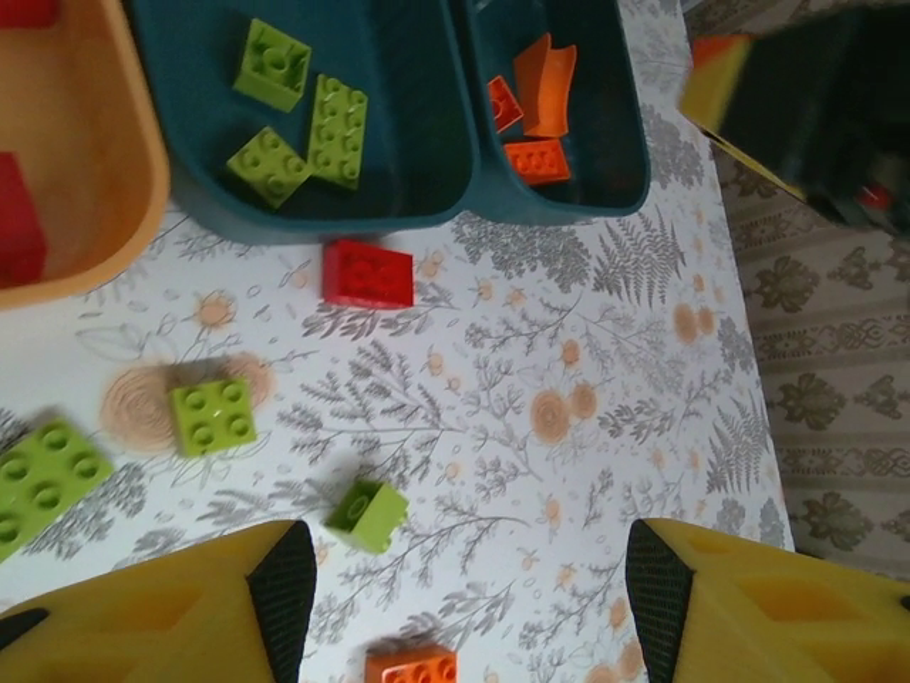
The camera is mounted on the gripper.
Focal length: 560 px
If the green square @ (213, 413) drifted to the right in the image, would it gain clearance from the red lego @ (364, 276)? no
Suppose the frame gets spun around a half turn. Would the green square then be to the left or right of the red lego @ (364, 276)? right
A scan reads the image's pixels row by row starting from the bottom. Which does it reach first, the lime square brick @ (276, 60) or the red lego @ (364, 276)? the red lego
